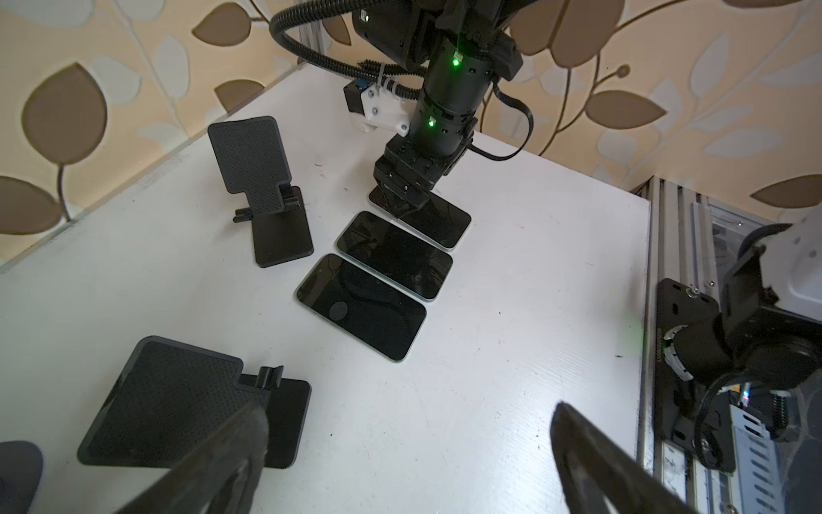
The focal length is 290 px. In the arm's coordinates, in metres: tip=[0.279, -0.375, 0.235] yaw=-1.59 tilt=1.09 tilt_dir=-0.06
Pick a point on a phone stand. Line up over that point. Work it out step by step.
Phone stand: pixel (266, 200)
Going straight down, the gripper lands at: (392, 459)
Error right in the picture: about -0.150 m
Error up in the picture: about 0.229 m
Picture right, in the arm's axes = (cos(yaw), sin(yaw)) = (cos(-1.59), sin(-1.59)) = (-0.019, -1.000)
Picture up, in the arm's axes = (-sin(yaw), cos(yaw)) = (1.000, -0.019)
Move = error right * picture right + error up * picture up = -0.150 * (-0.019, -1.000) + 0.229 * (1.000, -0.019) = (0.232, 0.146) m
Target = tip + move = (0.279, -0.375) + (0.232, 0.146) = (0.511, -0.229) m
Distance to move = sqrt(0.232^2 + 0.146^2) = 0.274 m
Lined up before moving (within 0.02 m)? 0.274 >= 0.02, so no
